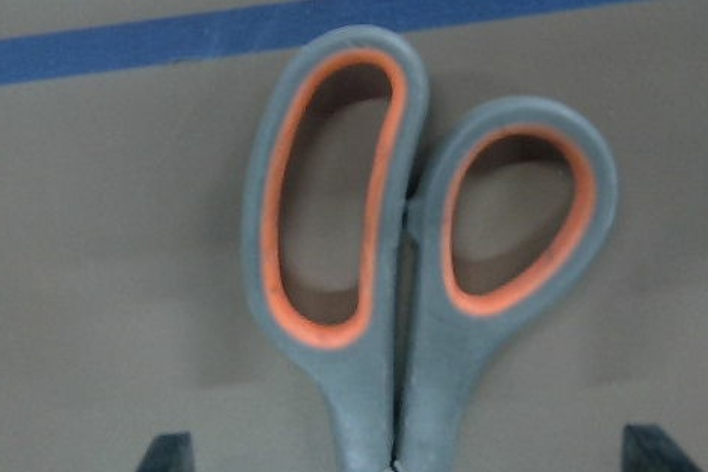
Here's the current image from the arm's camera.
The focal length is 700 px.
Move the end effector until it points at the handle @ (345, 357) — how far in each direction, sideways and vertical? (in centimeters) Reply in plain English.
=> Approximately 1 centimeter left and 2 centimeters up.
